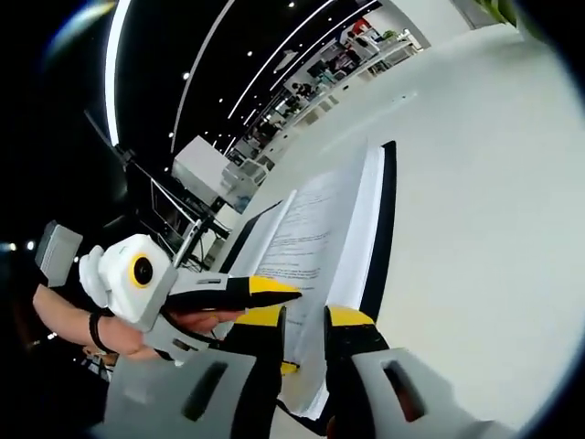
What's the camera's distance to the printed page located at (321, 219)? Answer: Close to 23cm.
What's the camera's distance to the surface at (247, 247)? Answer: Close to 42cm.
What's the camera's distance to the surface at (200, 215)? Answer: Close to 66cm.
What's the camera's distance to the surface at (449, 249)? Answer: Close to 10cm.
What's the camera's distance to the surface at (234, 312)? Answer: Close to 18cm.
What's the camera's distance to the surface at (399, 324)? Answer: Close to 9cm.
